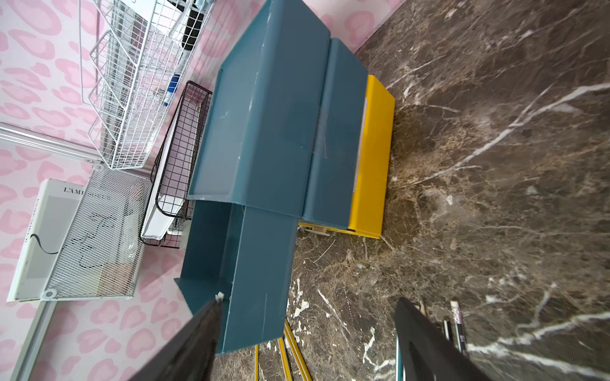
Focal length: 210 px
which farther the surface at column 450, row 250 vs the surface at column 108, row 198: The surface at column 108, row 198.
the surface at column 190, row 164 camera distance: 41.2 centimetres.
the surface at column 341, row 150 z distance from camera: 25.2 centimetres.
